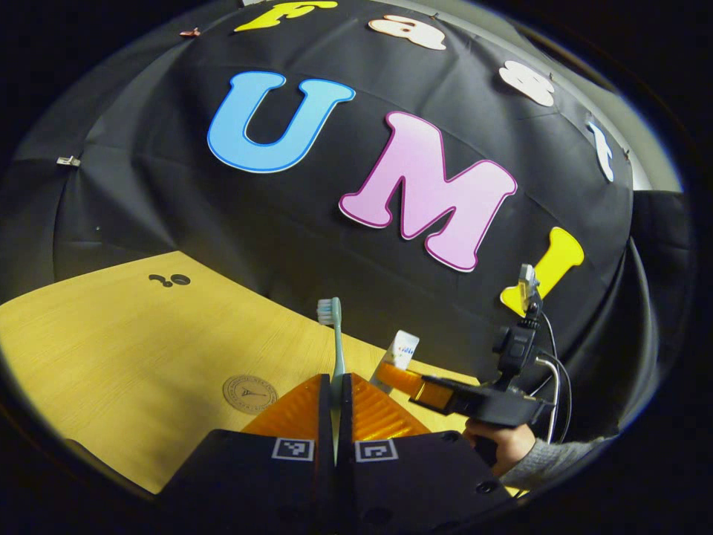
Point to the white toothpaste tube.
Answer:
(401, 349)

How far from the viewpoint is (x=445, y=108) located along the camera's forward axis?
1.309ft

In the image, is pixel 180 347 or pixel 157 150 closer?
pixel 180 347

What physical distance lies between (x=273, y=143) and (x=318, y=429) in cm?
54.9

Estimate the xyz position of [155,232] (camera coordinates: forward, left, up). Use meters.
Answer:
(0.548, 0.633, 0.131)

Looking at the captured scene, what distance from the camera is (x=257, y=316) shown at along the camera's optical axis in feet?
1.810

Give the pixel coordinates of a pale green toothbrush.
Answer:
[339, 362]

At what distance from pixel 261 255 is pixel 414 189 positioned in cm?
42.0

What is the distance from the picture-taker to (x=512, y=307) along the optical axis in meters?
0.554

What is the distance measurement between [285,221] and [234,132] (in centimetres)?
28.4

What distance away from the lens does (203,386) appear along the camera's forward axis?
0.886 feet

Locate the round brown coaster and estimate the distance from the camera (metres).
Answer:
(249,391), 0.312 metres

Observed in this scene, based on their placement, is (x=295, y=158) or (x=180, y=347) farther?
(x=295, y=158)

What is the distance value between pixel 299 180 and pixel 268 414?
49.6cm

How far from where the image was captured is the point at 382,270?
553mm

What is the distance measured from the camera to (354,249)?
53.8cm

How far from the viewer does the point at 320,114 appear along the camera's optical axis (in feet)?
1.330

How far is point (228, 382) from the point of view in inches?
12.13

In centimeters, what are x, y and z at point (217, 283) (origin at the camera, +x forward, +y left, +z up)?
(59.8, 39.6, -5.1)

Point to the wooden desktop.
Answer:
(124,357)

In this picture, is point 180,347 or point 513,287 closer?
point 180,347
